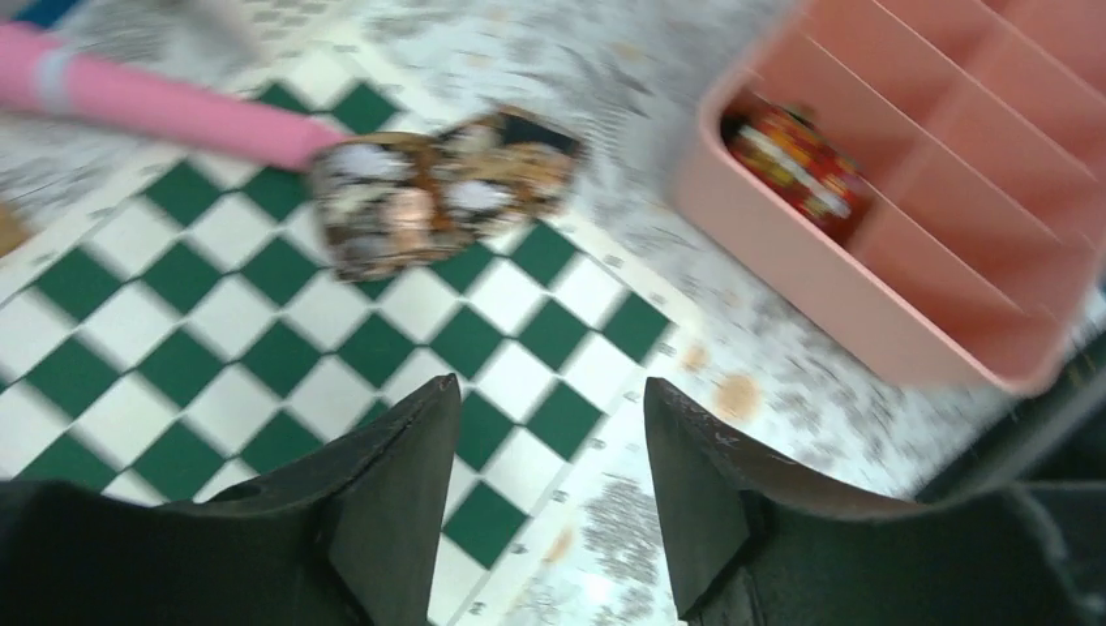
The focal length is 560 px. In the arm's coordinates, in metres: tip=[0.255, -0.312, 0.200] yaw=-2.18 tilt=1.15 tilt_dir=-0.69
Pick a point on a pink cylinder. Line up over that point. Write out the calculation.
Pink cylinder: pixel (55, 84)
Going straight down, the gripper lands at: (495, 436)
Gap right in the image ≈ -0.244 m
Gap up in the image ≈ 0.181 m
Image right, in the arm's axes = (cos(yaw), sin(yaw)) = (cos(-2.18), sin(-2.18)) = (-0.572, -0.820)
Image up, in the arm's axes = (-sin(yaw), cos(yaw)) = (0.820, -0.572)
Move = gap right × image right + gap up × image up = -0.244 × (-0.572, -0.820) + 0.181 × (0.820, -0.572) = (0.288, 0.097) m
Goal = tip + move = (0.255, -0.312) + (0.288, 0.097) = (0.543, -0.215) m
Distance to move = √(0.288² + 0.097²) = 0.304 m
Lined up already (within 0.02 m)? 0.304 ≥ 0.02, so no
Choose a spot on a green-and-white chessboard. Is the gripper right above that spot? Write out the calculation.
Green-and-white chessboard: pixel (197, 359)
Going straight down, the gripper lands at: (495, 436)
Gap right in the image ≈ -0.167 m
Gap up in the image ≈ 0.040 m
Image right, in the arm's axes = (cos(yaw), sin(yaw)) = (cos(-2.18), sin(-2.18)) = (-0.572, -0.820)
Image up, in the arm's axes = (-sin(yaw), cos(yaw)) = (0.820, -0.572)
Move = gap right × image right + gap up × image up = -0.167 × (-0.572, -0.820) + 0.040 × (0.820, -0.572) = (0.128, 0.114) m
Goal = tip + move = (0.255, -0.312) + (0.128, 0.114) = (0.383, -0.198) m
Distance to move = √(0.128² + 0.114²) = 0.171 m
Lined up (within 0.02 m)? 0.171 ≥ 0.02, so no
